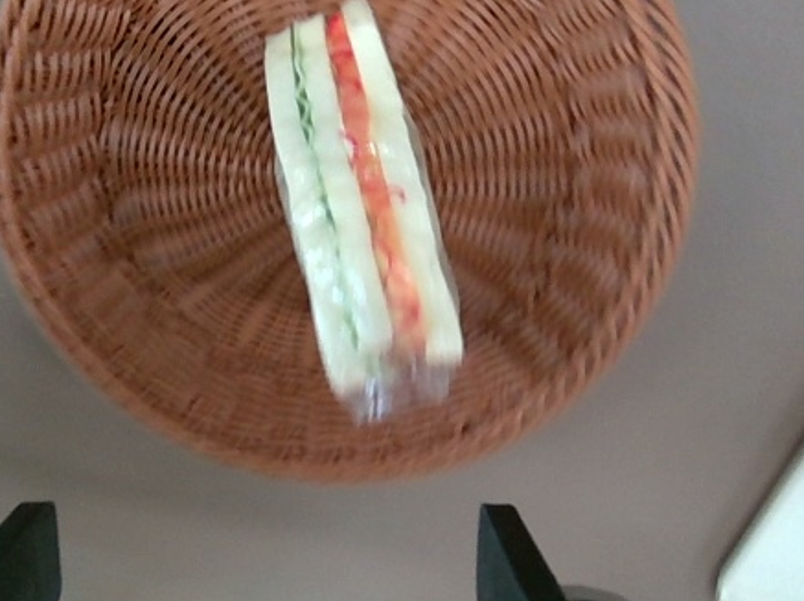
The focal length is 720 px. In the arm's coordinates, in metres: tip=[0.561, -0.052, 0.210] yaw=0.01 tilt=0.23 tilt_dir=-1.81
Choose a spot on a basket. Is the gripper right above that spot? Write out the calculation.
Basket: at (525, 10)
Where the gripper would land: (305, 330)
Gap right in the image ≈ 0.086 m
Gap up in the image ≈ 0.103 m
Image right, in the arm's axes = (cos(yaw), sin(yaw)) = (cos(0.01), sin(0.01)) = (1.000, 0.010)
Image up, in the arm's axes = (-sin(yaw), cos(yaw)) = (-0.010, 1.000)
Move = gap right * image right + gap up * image up = 0.086 * (1.000, 0.010) + 0.103 * (-0.010, 1.000) = (0.085, 0.104) m
Target = tip + move = (0.561, -0.052) + (0.085, 0.104) = (0.646, 0.052) m
Distance to move = sqrt(0.085^2 + 0.104^2) = 0.134 m
Lined up (within 0.02 m)? 0.134 >= 0.02, so no
